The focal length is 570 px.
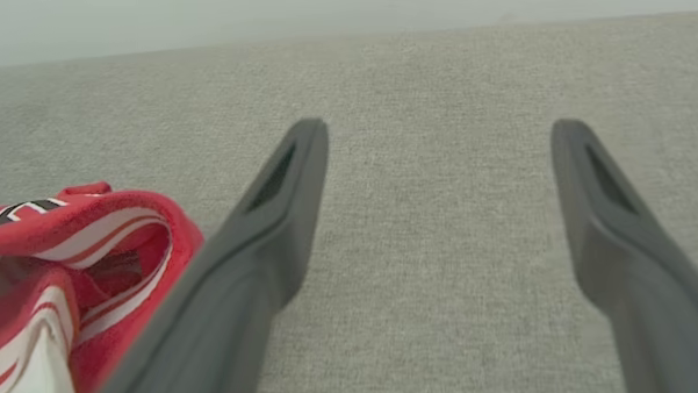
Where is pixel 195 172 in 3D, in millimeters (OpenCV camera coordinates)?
(-89, -16, 349)

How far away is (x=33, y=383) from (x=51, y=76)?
39.7cm

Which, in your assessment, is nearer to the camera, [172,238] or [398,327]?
[172,238]

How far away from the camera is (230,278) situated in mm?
80

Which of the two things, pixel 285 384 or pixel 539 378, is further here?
pixel 285 384

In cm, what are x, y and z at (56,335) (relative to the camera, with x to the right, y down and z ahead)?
(-8.9, 4.2, 19.6)

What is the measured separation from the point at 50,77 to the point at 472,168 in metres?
0.39

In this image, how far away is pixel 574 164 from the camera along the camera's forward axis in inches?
3.60

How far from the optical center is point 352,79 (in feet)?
1.30

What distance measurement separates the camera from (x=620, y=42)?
37.6 centimetres

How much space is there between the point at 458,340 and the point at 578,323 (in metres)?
0.05

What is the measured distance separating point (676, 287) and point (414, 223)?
0.21m

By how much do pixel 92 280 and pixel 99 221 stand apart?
2.7 cm

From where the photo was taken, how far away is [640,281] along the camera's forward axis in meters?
0.07

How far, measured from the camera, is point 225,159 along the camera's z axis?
351 millimetres

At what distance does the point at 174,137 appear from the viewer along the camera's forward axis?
38.1 centimetres

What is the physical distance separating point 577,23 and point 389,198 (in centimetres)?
23.8

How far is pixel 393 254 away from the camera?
0.27 meters

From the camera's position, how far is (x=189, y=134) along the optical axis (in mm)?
379

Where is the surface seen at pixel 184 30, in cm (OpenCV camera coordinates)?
(-20.4, -20.6, 71.0)
